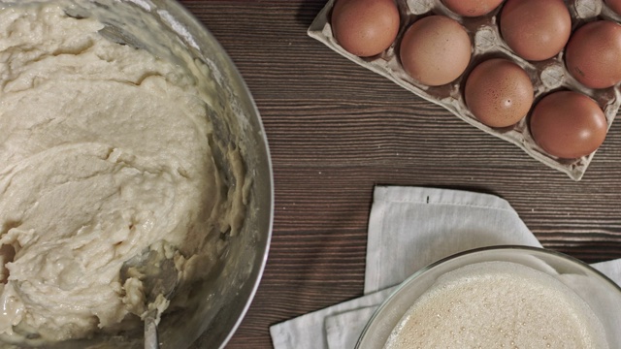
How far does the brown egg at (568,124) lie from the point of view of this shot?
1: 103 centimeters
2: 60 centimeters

2: 60 centimeters

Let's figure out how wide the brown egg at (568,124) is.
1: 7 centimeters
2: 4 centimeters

2: 4 centimeters

